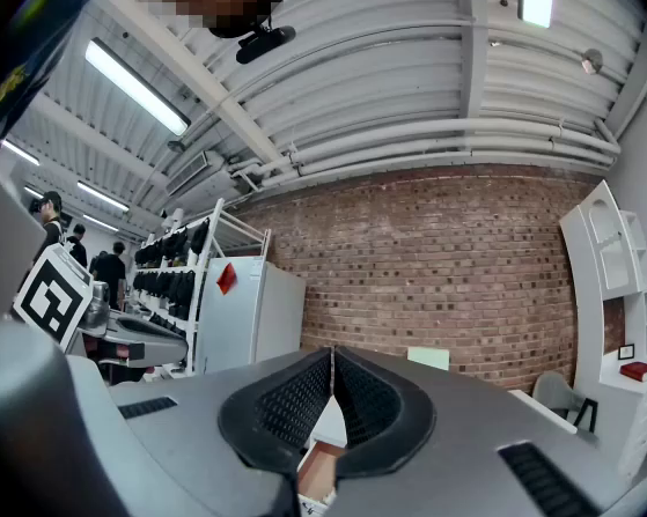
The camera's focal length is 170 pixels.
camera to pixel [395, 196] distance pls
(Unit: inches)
about 54.2 inches

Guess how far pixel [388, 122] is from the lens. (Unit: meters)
about 1.303 meters

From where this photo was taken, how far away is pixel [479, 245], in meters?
about 0.995 meters

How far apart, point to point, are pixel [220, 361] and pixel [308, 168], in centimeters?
about 162.3 centimeters

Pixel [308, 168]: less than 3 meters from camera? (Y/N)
Y

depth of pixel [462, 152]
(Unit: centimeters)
about 107.0 centimeters

